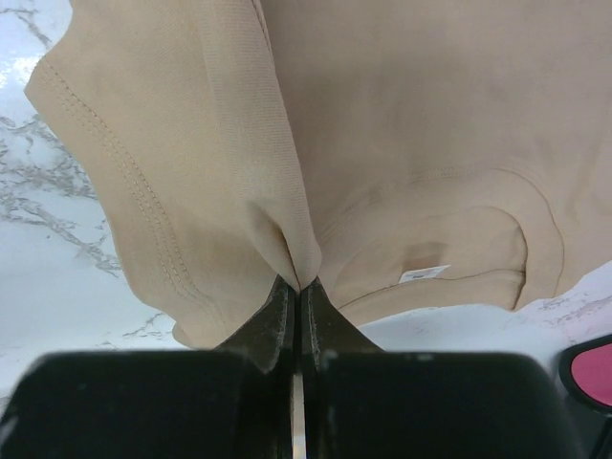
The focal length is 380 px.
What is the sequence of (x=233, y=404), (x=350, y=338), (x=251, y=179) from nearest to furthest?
(x=233, y=404), (x=350, y=338), (x=251, y=179)

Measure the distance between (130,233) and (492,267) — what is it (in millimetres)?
229

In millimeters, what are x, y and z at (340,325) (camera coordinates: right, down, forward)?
(9, 23, 92)

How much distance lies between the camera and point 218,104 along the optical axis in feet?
0.44

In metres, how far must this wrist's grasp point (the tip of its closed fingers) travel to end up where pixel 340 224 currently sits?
0.07

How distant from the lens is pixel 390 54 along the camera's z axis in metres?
0.17

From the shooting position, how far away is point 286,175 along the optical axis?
0.13 m

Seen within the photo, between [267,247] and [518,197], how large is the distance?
0.17 m

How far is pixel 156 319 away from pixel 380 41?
19.9cm

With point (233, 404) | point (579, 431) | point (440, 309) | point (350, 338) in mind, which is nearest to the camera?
point (233, 404)

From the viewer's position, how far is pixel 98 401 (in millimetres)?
32

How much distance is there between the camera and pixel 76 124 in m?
0.16

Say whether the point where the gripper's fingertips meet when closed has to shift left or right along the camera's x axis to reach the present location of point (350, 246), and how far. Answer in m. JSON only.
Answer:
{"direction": "right", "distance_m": 0.028}

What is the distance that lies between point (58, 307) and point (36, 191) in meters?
0.08

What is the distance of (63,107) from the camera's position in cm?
15.4

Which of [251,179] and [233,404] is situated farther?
[251,179]

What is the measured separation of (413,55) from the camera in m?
0.17

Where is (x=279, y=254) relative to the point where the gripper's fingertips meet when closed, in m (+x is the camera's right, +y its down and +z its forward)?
(-0.007, -0.012, -0.011)

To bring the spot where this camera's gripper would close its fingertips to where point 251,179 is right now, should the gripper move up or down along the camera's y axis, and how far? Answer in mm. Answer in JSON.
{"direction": "up", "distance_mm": 39}

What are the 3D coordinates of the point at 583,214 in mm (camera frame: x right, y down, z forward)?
(182, -10, 240)

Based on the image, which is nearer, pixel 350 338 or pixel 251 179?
pixel 350 338

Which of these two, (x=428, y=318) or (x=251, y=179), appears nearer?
(x=251, y=179)

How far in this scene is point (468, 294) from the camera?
0.27 metres

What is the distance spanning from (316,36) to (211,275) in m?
0.13

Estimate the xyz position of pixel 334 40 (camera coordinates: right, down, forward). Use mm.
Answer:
(13, -81, 158)

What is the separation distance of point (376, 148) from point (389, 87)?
30 mm

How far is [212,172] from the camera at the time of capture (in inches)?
6.50
